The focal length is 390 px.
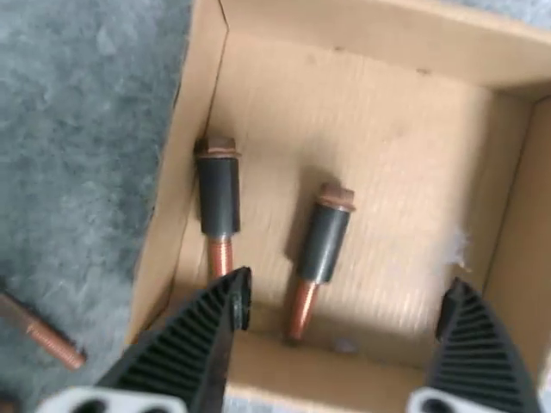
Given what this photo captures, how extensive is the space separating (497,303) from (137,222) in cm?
17.8

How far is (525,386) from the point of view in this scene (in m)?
0.076

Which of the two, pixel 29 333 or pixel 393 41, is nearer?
pixel 393 41

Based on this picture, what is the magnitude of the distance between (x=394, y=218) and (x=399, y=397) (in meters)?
0.080

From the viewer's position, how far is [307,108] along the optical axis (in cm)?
19.1

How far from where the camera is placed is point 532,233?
6.77 inches

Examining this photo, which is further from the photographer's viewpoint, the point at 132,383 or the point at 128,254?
the point at 128,254

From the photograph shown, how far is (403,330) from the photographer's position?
0.195m

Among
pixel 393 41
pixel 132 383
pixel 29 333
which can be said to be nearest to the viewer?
pixel 132 383

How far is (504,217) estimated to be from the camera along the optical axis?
0.635ft

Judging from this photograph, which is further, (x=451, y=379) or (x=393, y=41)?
(x=393, y=41)

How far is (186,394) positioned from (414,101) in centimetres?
16.6

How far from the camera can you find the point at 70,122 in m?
0.191

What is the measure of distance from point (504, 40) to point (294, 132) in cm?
9.3

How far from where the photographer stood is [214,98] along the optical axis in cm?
19.0

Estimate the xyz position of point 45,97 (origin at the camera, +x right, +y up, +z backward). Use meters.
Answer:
(-0.118, 0.054, -0.191)

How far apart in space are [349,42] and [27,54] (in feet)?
0.514

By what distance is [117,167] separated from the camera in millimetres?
192

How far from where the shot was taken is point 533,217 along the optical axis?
175mm

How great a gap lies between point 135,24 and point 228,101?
0.193 feet

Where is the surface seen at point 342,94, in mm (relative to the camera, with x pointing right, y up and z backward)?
(28, 55, -191)

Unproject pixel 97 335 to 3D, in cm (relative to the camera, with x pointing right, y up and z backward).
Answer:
(-9.4, -6.5, -19.5)

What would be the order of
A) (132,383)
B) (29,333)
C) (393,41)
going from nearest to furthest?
1. (132,383)
2. (393,41)
3. (29,333)
